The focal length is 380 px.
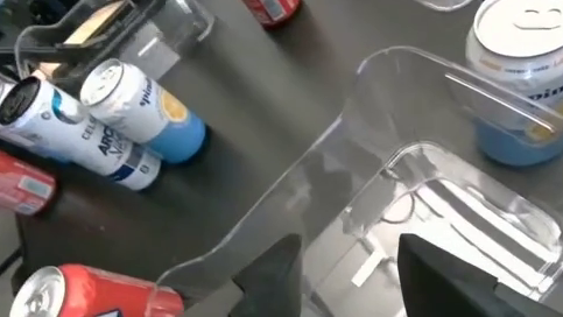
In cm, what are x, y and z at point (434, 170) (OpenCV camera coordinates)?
(12.9, 1.0, 30.7)

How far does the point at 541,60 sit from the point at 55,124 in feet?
1.302

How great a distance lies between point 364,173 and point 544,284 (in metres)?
0.164

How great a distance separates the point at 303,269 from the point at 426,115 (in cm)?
17.7

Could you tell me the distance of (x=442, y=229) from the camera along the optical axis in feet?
0.925

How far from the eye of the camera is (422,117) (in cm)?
33.6

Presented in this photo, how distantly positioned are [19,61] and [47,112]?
0.960ft

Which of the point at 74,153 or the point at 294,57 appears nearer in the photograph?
the point at 74,153

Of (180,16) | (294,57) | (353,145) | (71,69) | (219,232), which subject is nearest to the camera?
(353,145)

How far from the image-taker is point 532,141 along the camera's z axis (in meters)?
0.227

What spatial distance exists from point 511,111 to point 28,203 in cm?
58.6

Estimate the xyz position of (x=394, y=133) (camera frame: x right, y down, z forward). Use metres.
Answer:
(0.104, -0.023, 0.339)

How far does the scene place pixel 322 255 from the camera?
12.67 inches

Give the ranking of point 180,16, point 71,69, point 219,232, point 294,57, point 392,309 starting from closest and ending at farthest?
point 392,309 < point 219,232 < point 294,57 < point 180,16 < point 71,69

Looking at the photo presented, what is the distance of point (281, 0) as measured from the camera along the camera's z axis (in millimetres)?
469

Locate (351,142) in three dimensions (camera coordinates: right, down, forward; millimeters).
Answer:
(58, -13, 309)

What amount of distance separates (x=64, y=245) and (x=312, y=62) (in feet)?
1.286

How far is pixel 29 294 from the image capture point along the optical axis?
11.50 inches

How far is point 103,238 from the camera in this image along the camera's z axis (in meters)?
0.475

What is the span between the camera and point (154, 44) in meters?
0.620

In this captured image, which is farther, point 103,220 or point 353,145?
point 103,220

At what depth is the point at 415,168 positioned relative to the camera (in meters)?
0.317

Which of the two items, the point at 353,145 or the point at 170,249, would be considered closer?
the point at 353,145
